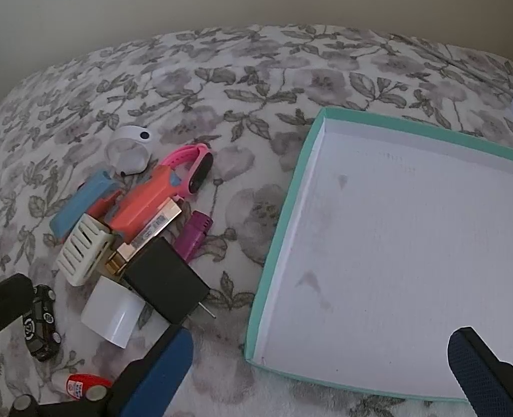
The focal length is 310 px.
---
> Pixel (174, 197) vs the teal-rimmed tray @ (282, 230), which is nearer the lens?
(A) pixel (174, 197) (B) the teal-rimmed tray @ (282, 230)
(B) the teal-rimmed tray @ (282, 230)
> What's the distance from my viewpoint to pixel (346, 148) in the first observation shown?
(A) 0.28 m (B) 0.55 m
(A) 0.28 m
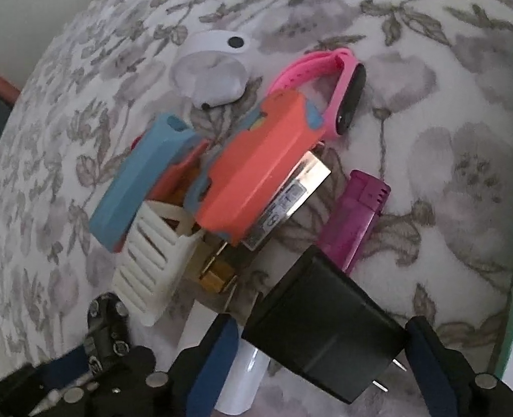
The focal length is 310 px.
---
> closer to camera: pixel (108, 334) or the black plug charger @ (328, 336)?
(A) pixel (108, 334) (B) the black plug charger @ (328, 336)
(B) the black plug charger @ (328, 336)
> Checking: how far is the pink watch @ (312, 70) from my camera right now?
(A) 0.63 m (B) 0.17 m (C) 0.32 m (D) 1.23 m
(B) 0.17 m
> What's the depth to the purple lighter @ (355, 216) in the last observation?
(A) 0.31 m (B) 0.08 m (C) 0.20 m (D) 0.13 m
(D) 0.13 m
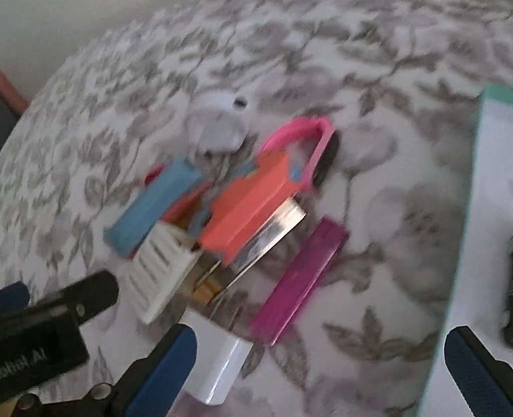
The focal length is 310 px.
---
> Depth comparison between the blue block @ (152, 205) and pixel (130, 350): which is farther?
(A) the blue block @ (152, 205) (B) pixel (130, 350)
(B) pixel (130, 350)
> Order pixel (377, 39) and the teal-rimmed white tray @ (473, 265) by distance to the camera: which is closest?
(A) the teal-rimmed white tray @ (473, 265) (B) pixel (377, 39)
(A) the teal-rimmed white tray @ (473, 265)
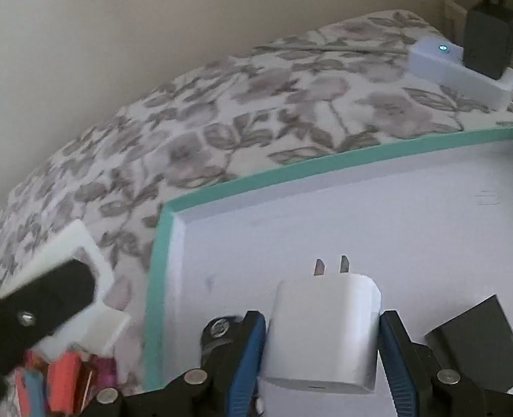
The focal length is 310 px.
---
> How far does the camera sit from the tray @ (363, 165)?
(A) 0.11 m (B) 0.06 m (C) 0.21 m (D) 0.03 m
(C) 0.21 m
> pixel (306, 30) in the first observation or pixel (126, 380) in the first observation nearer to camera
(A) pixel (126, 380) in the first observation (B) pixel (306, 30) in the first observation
(A) pixel (126, 380) in the first observation
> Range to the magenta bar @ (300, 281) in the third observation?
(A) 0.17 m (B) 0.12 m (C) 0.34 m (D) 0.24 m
(A) 0.17 m
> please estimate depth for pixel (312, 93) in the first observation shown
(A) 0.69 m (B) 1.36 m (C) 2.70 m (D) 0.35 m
(D) 0.35 m
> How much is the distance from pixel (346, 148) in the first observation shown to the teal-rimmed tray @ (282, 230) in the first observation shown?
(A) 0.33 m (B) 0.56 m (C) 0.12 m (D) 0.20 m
(C) 0.12 m
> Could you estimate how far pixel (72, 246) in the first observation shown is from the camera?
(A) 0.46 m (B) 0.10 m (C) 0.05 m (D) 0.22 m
(D) 0.22 m
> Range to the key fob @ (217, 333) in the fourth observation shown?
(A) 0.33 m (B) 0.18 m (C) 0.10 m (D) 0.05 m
(B) 0.18 m
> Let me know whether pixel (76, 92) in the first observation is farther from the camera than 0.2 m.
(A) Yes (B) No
(A) Yes
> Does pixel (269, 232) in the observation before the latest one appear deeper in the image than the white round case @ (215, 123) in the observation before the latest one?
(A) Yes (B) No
(B) No
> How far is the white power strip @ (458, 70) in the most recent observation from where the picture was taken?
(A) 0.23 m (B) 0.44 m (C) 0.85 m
(A) 0.23 m
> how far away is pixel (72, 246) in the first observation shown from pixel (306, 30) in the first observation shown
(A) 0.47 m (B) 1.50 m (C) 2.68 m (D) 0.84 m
(A) 0.47 m
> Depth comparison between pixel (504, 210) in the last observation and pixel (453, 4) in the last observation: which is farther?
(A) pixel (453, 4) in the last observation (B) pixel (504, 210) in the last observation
(A) pixel (453, 4) in the last observation
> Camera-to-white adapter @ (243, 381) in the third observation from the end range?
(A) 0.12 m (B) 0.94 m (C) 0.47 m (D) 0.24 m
(A) 0.12 m
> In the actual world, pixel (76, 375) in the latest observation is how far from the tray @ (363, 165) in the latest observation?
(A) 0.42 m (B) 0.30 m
(B) 0.30 m
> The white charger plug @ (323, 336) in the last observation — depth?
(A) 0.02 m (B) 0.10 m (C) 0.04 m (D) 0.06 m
(B) 0.10 m
